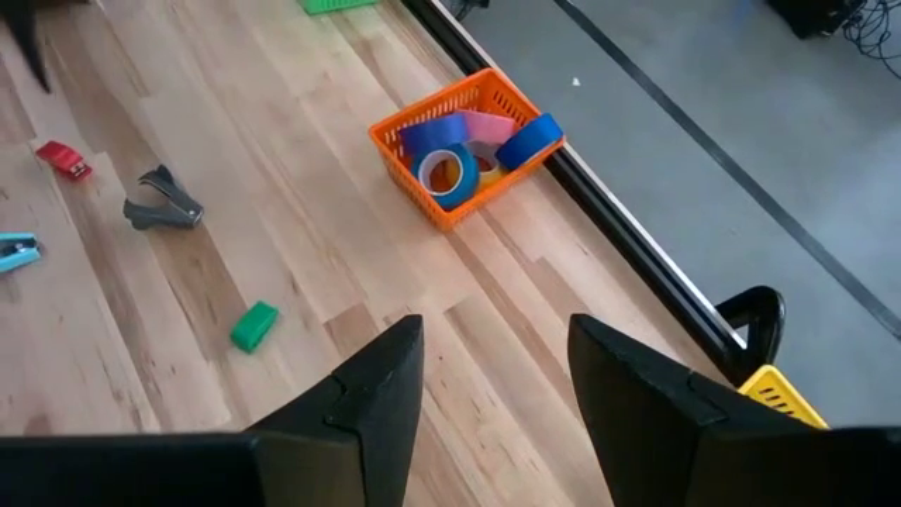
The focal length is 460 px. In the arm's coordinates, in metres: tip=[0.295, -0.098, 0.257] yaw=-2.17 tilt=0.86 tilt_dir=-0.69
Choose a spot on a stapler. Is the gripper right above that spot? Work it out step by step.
Stapler: pixel (20, 248)
Where the gripper would land: (436, 446)
Error right in the image ≈ -0.332 m
Error up in the image ≈ 0.137 m
Image right, in the arm's axes = (cos(yaw), sin(yaw)) = (cos(-2.17), sin(-2.17)) = (-0.564, -0.826)
Image up, in the arm's axes = (-sin(yaw), cos(yaw)) = (0.826, -0.564)
Move = error right × image right + error up × image up = -0.332 × (-0.564, -0.826) + 0.137 × (0.826, -0.564) = (0.300, 0.197) m
New position = tip + move = (0.295, -0.098) + (0.300, 0.197) = (0.595, 0.099) m
Distance to move = √(0.300² + 0.197²) = 0.359 m
Lined up (within 0.02 m)? 0.359 ≥ 0.02, so no
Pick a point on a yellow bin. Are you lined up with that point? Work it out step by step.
Yellow bin: pixel (767, 387)
Where the gripper would land: (436, 446)
Error right in the image ≈ 0.260 m
Error up in the image ≈ 0.041 m
Image right, in the arm's axes = (cos(yaw), sin(yaw)) = (cos(-2.17), sin(-2.17)) = (-0.564, -0.826)
Image up, in the arm's axes = (-sin(yaw), cos(yaw)) = (0.826, -0.564)
Move = error right × image right + error up × image up = 0.260 × (-0.564, -0.826) + 0.041 × (0.826, -0.564) = (-0.113, -0.238) m
New position = tip + move = (0.295, -0.098) + (-0.113, -0.238) = (0.182, -0.336) m
Distance to move = √((-0.113)² + (-0.238)²) = 0.263 m
Lined up (within 0.02 m)? 0.263 ≥ 0.02, so no
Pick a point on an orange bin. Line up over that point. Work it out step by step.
Orange bin: pixel (486, 93)
Where the gripper would land: (436, 446)
Error right in the image ≈ 0.042 m
Error up in the image ≈ 0.332 m
Image right, in the arm's axes = (cos(yaw), sin(yaw)) = (cos(-2.17), sin(-2.17)) = (-0.564, -0.826)
Image up, in the arm's axes = (-sin(yaw), cos(yaw)) = (0.826, -0.564)
Move = error right × image right + error up × image up = 0.042 × (-0.564, -0.826) + 0.332 × (0.826, -0.564) = (0.251, -0.222) m
New position = tip + move = (0.295, -0.098) + (0.251, -0.222) = (0.546, -0.320) m
Distance to move = √(0.251² + (-0.222)²) = 0.335 m
Lined up to begin with (within 0.02 m)? 0.335 ≥ 0.02, so no
